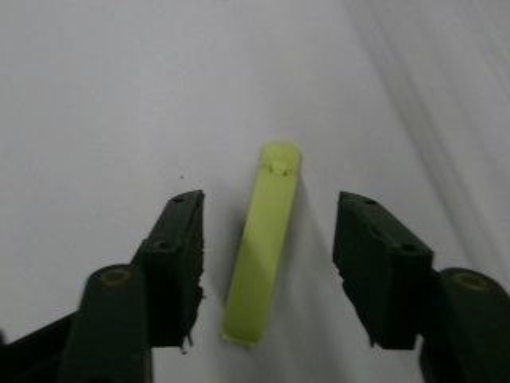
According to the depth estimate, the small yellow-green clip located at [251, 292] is 109 millimeters from the camera.
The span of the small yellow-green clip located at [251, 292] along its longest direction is 69 millimeters.
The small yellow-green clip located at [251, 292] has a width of 13 millimeters.
